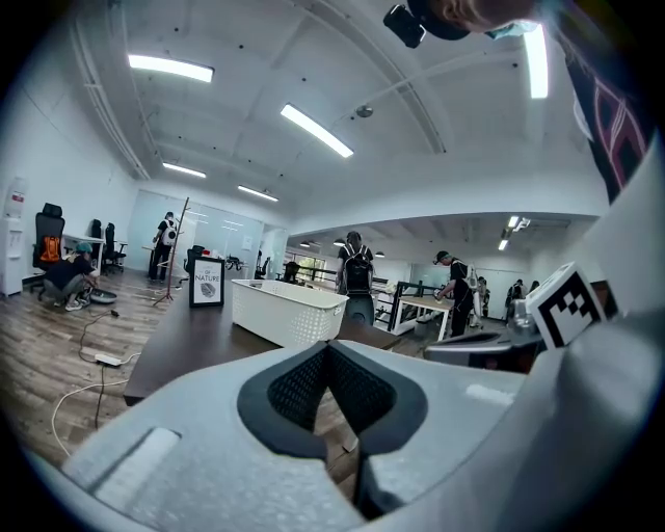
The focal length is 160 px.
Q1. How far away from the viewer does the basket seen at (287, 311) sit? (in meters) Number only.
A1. 0.39

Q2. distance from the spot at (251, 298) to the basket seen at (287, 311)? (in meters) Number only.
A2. 0.13

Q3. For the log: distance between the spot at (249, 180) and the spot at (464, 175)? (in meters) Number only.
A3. 5.62

